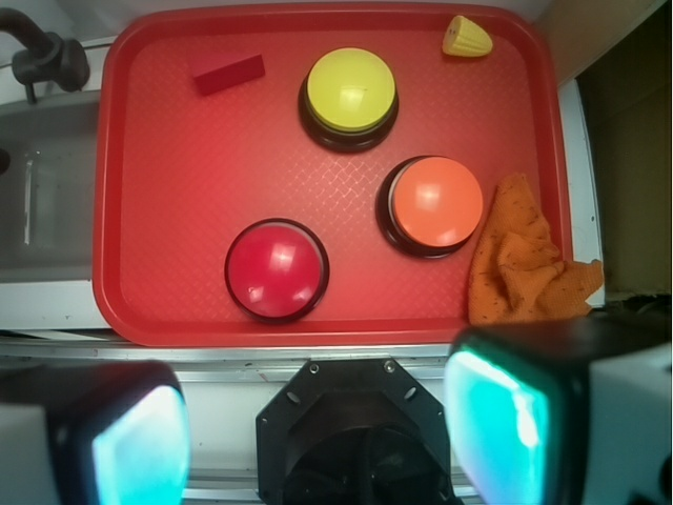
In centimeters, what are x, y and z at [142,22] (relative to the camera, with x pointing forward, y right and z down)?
(29.7, -16.2, -21.4)

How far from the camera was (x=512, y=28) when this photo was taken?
0.299 metres

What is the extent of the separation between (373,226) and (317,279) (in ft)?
0.224

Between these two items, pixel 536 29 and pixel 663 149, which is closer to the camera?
pixel 663 149

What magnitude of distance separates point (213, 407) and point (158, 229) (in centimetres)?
15.8

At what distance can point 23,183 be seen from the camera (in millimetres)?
301

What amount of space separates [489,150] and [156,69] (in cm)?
31.0

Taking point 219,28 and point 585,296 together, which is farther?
point 219,28

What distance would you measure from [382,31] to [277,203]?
18.8cm

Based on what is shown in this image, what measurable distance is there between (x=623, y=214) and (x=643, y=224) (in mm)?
21

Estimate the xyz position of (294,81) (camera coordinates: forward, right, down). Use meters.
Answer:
(0.306, -0.022, -0.157)

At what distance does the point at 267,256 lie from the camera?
264mm

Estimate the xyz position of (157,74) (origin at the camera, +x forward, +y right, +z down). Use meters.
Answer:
(0.307, -0.149, -0.168)

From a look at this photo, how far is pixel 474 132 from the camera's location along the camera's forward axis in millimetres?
301

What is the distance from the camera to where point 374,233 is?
0.295 metres

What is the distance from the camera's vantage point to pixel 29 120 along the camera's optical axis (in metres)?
0.306

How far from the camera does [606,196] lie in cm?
30.1

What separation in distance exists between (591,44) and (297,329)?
0.326 meters

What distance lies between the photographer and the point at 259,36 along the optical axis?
1.018 feet

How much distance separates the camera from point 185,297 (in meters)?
0.292
